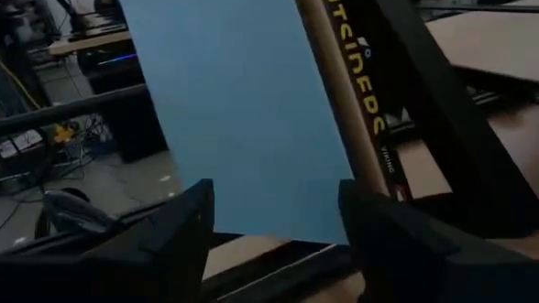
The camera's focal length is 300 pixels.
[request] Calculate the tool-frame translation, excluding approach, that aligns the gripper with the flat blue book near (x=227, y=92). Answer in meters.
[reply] left 0.023 meters / up 0.022 meters
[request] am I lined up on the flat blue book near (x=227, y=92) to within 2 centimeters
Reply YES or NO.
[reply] NO
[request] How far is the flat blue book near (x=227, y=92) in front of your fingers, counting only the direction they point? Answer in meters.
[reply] 0.078 meters
